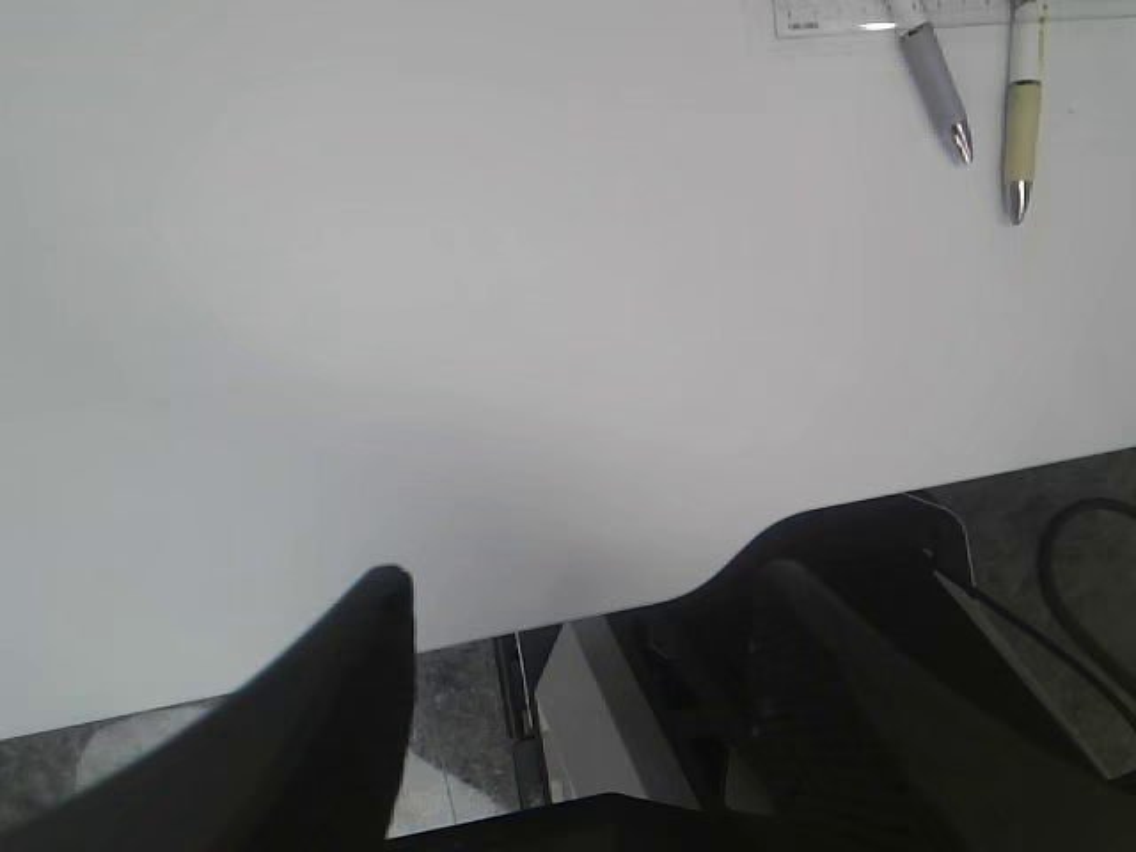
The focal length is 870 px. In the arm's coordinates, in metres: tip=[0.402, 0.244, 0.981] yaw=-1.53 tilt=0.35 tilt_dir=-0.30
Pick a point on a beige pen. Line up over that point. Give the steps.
Beige pen: pixel (1026, 27)
Spot straight below the gripper: (510, 461)
Gap right in the picture ≈ 0.202 m
Gap up in the picture ≈ 0.170 m
Picture right, in the arm's axes = (cos(yaw), sin(yaw)) = (cos(-1.53), sin(-1.53)) = (0.041, -0.999)
Picture up, in the arm's axes = (-sin(yaw), cos(yaw)) = (0.999, 0.041)
Move = gap right · picture right + gap up · picture up = 0.202 · (0.041, -0.999) + 0.170 · (0.999, 0.041) = (0.178, -0.195) m
Goal = tip + move = (0.402, 0.244) + (0.178, -0.195) = (0.580, 0.049) m
Distance to move = √(0.178² + (-0.195)²) = 0.264 m
Lined up before moving (within 0.02 m)? 0.264 ≥ 0.02, so no
